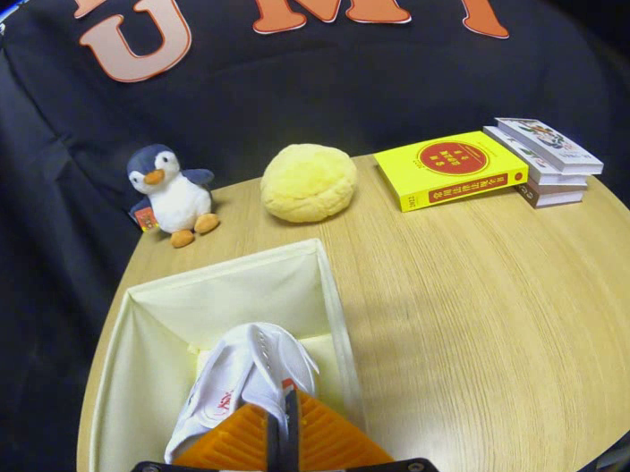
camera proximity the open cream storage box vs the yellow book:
open cream storage box
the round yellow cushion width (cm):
15
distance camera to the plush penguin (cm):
51
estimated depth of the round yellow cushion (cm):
42
